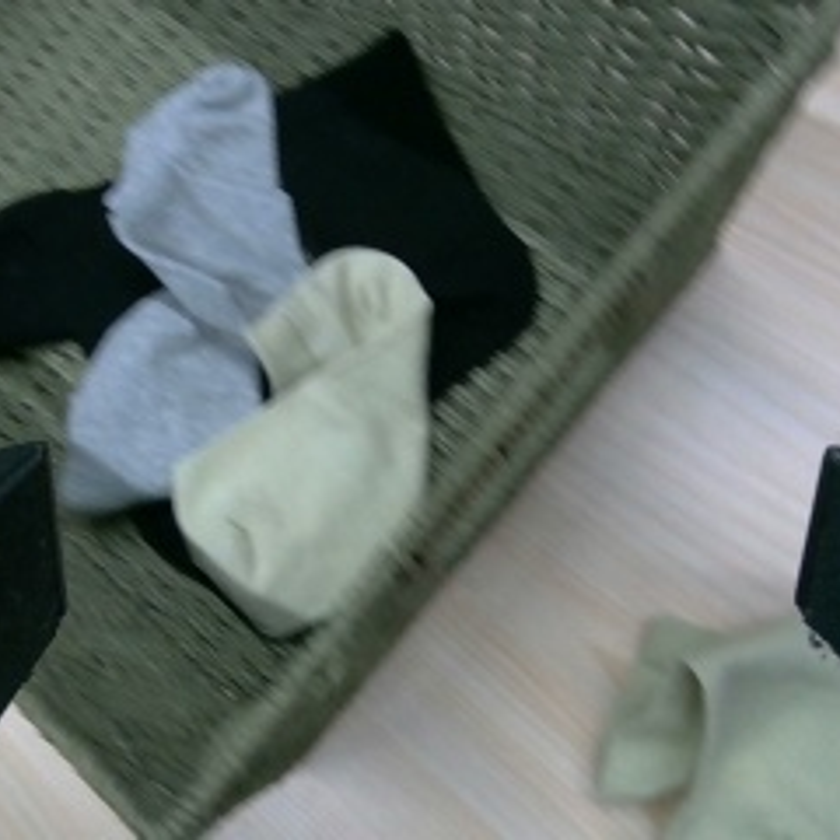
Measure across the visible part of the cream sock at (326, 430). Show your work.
Physical size ≈ 13.5 cm
Endpoints: (233, 601), (412, 276)
Apparent size = sqrt((412 - 233)^2 + (601 - 276)^2) = 371 px
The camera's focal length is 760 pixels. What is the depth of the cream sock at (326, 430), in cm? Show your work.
Depth = focal length * physical size / apparent size = 760 * 13.5 / 371 = 27.7 cm
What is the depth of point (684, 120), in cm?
24.7
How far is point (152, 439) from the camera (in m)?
0.28
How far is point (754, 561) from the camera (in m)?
0.26
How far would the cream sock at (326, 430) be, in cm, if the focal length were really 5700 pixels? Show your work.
Depth = focal length * physical size / apparent size = 5700 * 13.5 / 371 = 207.4 cm
